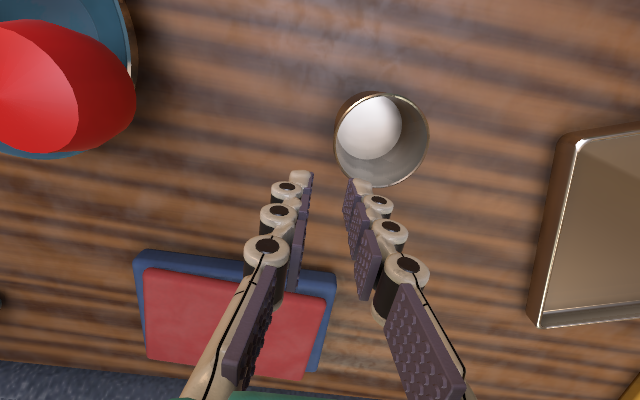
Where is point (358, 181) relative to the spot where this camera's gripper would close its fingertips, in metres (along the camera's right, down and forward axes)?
(0.016, -0.014, 0.006)

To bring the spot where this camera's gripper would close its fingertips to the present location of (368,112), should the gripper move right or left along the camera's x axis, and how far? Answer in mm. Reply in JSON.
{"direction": "right", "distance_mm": 57}

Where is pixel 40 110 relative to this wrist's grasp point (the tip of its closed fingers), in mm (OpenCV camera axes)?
(-212, -70, 61)

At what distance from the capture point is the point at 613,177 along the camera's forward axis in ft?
1.298

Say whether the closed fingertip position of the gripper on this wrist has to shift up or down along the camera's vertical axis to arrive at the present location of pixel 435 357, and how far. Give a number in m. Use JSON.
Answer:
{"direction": "down", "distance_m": 0.034}

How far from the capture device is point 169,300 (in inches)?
16.94

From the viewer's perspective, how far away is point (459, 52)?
1.105ft

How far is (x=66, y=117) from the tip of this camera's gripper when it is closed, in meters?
0.220

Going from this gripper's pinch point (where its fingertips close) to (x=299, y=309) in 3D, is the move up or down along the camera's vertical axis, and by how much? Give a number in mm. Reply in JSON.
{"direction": "down", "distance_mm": 165}

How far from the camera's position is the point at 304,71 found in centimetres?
34.7

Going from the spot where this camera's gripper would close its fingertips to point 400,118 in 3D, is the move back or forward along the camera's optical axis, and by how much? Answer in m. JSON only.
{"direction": "forward", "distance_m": 0.212}

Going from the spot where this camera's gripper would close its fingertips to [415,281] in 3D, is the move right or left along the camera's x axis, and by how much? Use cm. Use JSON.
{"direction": "right", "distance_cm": 2.5}

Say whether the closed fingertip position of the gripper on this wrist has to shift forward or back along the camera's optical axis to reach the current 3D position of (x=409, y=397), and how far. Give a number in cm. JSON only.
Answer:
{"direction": "back", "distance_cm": 7.2}

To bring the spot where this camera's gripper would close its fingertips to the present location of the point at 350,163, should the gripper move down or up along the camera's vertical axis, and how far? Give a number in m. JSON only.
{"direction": "up", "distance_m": 0.049}

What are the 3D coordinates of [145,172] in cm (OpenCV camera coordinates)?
(-25.0, -3.9, 40.5)

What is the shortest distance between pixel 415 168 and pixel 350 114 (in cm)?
11.3

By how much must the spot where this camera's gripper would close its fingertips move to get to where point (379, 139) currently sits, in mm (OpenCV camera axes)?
(74, -84, 224)

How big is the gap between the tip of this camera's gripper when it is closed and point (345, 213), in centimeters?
1.5

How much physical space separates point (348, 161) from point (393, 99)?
0.088 meters

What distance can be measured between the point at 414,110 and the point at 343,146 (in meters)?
0.112
